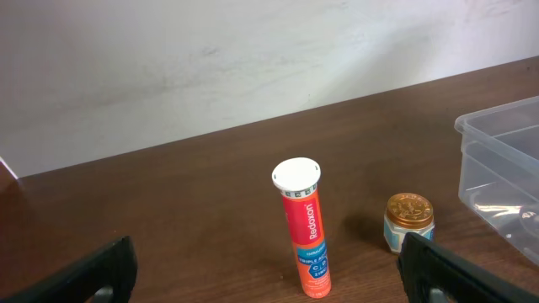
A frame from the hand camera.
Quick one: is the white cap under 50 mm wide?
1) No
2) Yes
2
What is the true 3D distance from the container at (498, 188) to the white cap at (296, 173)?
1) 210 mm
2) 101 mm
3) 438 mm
1
